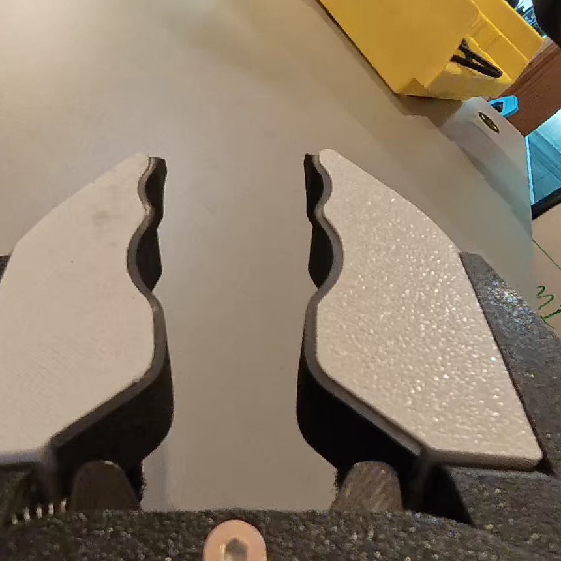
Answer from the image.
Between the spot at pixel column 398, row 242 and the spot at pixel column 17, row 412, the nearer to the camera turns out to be the spot at pixel column 17, row 412.
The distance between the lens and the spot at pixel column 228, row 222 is 24.8 cm.
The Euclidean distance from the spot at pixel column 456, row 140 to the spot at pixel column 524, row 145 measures 20.3 cm.
